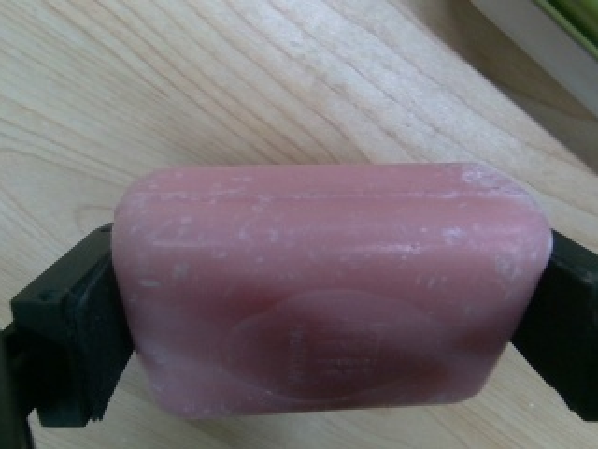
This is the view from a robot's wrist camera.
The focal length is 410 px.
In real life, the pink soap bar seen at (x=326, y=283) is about 6.8 centimetres long.
